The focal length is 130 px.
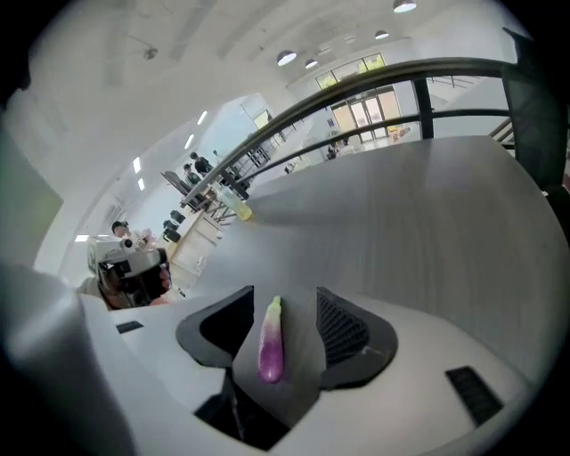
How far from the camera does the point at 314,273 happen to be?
28.4cm

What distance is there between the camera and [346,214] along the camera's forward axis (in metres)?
0.336

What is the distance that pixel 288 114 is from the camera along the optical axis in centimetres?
56.2

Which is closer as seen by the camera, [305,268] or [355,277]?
[355,277]

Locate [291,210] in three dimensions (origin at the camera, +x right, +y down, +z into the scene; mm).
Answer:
(19, -42, 478)

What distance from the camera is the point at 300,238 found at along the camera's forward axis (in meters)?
0.373

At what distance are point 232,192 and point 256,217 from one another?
0.512 feet

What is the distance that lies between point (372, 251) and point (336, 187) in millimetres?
253

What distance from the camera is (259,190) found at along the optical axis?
79.3 centimetres

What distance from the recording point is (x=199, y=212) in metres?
1.808

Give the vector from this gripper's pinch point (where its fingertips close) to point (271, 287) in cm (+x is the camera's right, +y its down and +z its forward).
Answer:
(-3.2, 11.3, 21.6)

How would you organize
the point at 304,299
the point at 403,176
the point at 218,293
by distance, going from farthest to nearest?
the point at 218,293 > the point at 403,176 > the point at 304,299

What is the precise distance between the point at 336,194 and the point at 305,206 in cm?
11.0

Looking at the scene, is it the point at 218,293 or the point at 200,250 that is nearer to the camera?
the point at 218,293

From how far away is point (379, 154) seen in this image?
400 mm

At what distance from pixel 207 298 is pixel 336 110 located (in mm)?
7857

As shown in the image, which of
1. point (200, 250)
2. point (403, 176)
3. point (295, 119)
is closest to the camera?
point (403, 176)

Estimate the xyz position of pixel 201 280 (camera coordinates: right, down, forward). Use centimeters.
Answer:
(-39.8, 27.2, 54.3)

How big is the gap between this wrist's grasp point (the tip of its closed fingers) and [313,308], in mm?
185

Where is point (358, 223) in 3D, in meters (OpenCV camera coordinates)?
(0.172, 0.004, 0.298)

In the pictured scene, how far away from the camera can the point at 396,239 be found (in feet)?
0.738

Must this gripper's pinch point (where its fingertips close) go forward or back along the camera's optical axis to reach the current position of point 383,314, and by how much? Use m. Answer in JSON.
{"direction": "forward", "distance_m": 0.057}

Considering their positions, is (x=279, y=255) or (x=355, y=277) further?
(x=279, y=255)

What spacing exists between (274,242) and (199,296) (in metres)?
0.423

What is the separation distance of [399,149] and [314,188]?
1.149 feet

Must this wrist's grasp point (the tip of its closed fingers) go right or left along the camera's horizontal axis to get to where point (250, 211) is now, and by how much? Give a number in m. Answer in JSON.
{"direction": "left", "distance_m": 0.166}

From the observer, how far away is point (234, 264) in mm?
467
